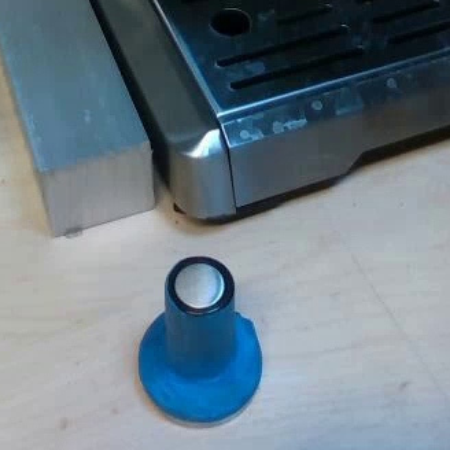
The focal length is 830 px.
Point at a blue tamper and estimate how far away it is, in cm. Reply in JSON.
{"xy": [199, 347], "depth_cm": 30.8}
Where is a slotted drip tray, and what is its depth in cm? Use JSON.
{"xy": [324, 3], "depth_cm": 41.0}
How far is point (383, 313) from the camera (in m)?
0.362
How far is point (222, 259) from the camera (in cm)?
38.3
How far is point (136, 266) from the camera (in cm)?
38.4
